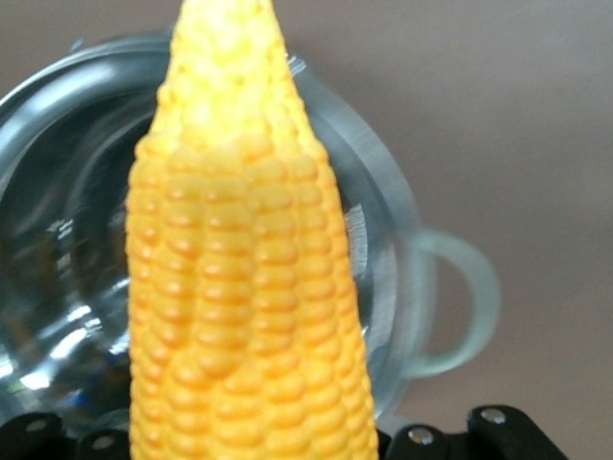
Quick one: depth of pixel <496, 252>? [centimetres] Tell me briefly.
36.4 cm from the camera.

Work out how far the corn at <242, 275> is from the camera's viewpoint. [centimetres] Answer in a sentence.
The camera is 9.8 cm from the corn at <242, 275>.

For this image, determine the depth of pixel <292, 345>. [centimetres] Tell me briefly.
10.1 cm or so.

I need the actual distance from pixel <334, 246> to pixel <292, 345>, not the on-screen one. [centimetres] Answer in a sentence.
That's roughly 2.1 cm.

